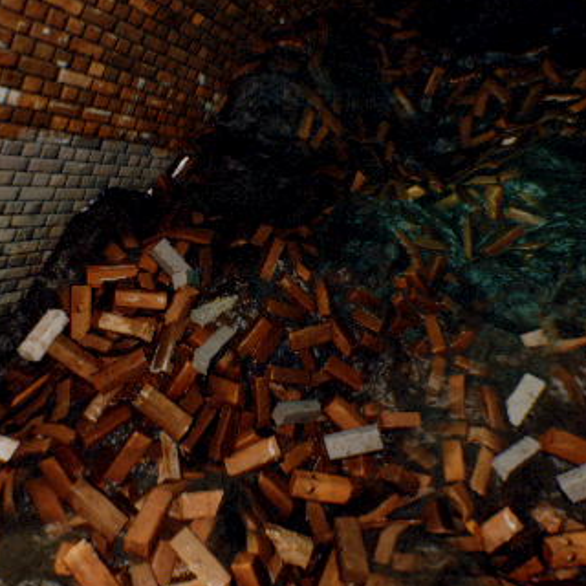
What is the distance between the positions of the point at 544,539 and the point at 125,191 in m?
3.22

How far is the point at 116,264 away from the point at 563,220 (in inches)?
125

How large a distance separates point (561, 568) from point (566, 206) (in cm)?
248

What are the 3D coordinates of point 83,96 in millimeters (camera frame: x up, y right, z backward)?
(1211, -1292, -3358)

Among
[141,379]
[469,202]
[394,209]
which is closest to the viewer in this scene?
[141,379]

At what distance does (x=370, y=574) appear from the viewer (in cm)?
306

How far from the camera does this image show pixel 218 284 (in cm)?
362

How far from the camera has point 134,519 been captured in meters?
2.84

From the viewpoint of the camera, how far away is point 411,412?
149 inches

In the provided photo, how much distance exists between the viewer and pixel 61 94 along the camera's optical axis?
318 centimetres

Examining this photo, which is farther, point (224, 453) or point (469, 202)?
point (469, 202)

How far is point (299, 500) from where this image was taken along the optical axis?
3585 mm

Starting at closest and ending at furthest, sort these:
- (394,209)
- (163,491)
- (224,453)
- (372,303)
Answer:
(163,491) < (224,453) < (372,303) < (394,209)

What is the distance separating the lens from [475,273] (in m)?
4.28

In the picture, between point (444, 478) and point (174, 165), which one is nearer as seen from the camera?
point (444, 478)

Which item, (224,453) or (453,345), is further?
(453,345)

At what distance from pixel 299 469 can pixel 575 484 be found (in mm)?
1430

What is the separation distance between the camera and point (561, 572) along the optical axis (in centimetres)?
331

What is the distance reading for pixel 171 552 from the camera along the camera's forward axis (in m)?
2.84

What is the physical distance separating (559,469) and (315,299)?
162cm

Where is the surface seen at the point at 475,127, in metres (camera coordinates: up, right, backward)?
(1.52, 1.60, -5.43)

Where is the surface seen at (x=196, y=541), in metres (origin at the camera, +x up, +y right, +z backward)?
(-1.17, -0.48, -2.86)

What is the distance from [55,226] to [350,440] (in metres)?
2.32
